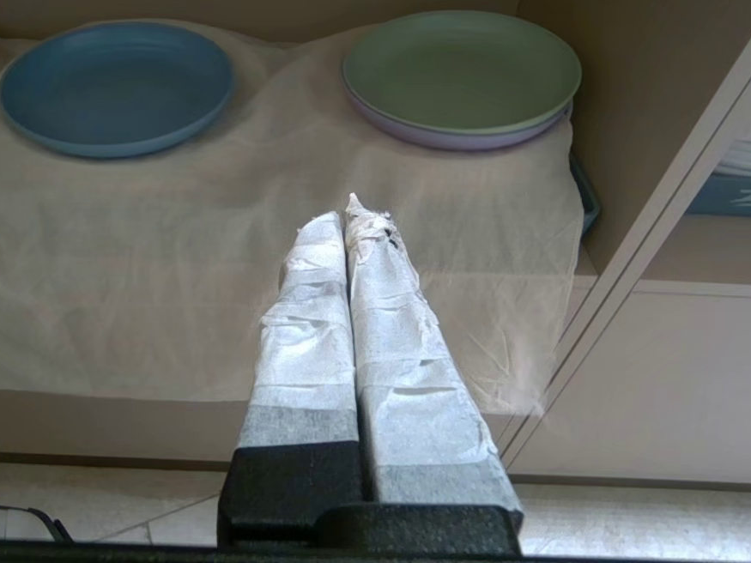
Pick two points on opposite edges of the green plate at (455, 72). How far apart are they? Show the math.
Real span: about 19.4 cm
Edges: (342, 72), (580, 72)
Span in the image = 580 - 342 = 238 px
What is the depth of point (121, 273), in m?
0.448
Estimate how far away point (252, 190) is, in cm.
43.2
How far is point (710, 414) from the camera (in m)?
0.602
